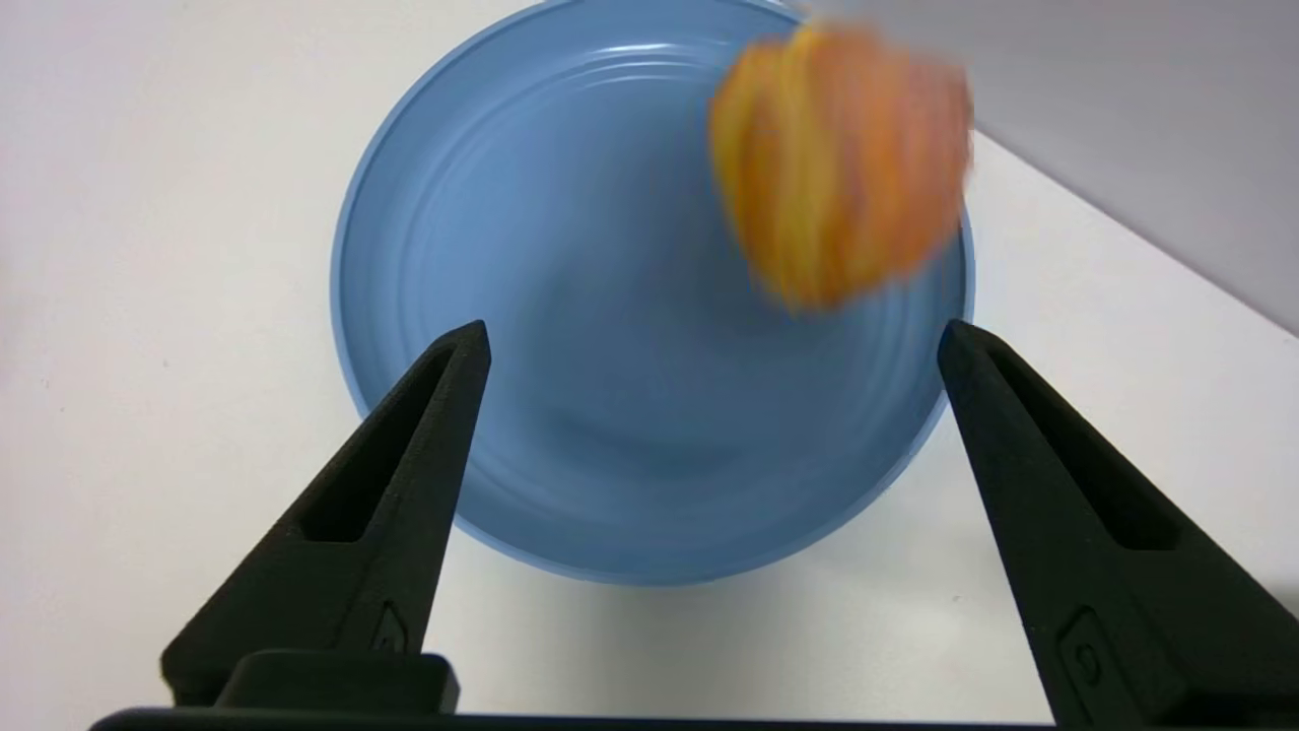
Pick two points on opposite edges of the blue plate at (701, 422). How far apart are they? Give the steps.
Real span ≈ 21.3 cm
Opposite edges: (450, 53), (830, 531)
Apparent span = √((830 − 450)² + (531 − 53)²) = 611 px
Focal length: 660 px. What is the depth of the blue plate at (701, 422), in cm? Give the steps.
Depth = focal length × real span ÷ apparent span = 660 × 21.3 ÷ 611 = 23.0 cm
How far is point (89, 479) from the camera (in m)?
0.229
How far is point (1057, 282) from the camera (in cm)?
23.8
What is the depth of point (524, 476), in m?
0.213
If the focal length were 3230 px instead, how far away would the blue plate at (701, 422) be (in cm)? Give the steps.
Depth = focal length × real span ÷ apparent span = 3230 × 21.3 ÷ 611 = 112.6 cm
